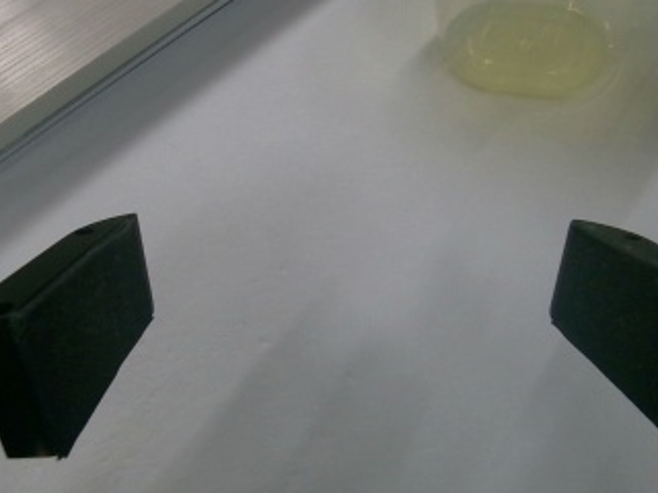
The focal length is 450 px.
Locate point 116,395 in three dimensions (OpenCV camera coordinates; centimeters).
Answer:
(-6.4, 4.5, 13.3)

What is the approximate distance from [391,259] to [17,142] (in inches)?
6.55

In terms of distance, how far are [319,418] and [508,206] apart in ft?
0.318

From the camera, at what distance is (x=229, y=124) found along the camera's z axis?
19.0 centimetres

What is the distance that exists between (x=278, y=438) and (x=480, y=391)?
5.9cm

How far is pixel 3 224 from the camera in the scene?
0.171 metres

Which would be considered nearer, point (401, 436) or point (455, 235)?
point (401, 436)

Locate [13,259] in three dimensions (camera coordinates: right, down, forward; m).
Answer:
(-0.117, 0.005, 0.162)

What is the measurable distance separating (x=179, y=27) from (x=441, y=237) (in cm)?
16.9

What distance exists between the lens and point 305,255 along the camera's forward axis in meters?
0.154

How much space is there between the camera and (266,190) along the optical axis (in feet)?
0.559

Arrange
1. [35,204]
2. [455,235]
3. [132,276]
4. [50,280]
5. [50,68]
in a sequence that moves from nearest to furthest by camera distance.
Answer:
[50,280] < [132,276] < [455,235] < [35,204] < [50,68]

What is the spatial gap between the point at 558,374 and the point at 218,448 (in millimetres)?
99

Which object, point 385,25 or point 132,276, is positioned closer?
point 132,276

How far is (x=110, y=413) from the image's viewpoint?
13.1 cm

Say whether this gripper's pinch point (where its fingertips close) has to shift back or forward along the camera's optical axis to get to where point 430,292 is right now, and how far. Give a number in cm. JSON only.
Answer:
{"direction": "forward", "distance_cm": 3.2}

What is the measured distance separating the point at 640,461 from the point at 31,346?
140 mm

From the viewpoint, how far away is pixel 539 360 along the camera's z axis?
0.131m

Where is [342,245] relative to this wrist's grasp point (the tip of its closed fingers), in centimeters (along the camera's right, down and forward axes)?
(-0.3, -0.2, 4.4)

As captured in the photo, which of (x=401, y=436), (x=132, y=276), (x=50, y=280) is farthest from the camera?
(x=401, y=436)

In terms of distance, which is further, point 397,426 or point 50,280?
point 397,426

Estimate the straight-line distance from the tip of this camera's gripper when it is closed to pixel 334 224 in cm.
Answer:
5.0

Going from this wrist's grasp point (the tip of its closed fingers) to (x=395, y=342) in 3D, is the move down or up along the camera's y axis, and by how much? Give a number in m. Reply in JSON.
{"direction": "down", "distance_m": 0.027}

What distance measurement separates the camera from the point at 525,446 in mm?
119

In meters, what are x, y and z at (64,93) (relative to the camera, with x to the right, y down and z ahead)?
(-0.116, -0.068, 0.193)

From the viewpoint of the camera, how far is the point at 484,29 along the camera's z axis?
8.25 inches

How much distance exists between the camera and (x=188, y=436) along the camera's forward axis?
0.126 metres
